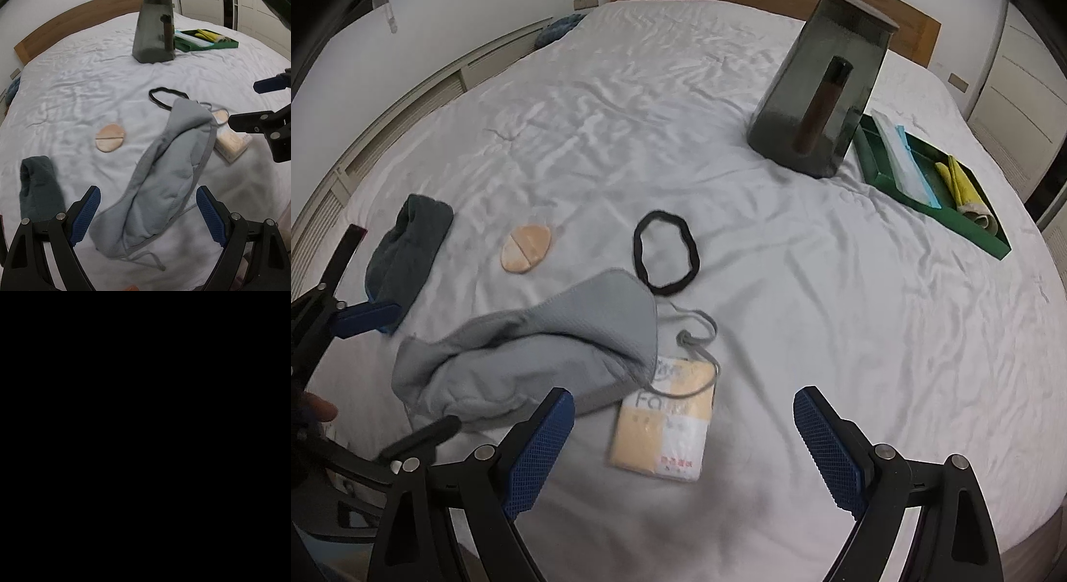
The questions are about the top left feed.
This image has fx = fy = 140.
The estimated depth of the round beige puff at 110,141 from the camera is 22.2 cm.
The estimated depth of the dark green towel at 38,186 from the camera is 16.9 cm.
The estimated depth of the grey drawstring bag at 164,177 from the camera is 14.8 cm.
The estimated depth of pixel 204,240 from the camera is 12.9 cm.
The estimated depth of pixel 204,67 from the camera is 29.8 cm.
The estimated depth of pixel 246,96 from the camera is 22.8 cm.
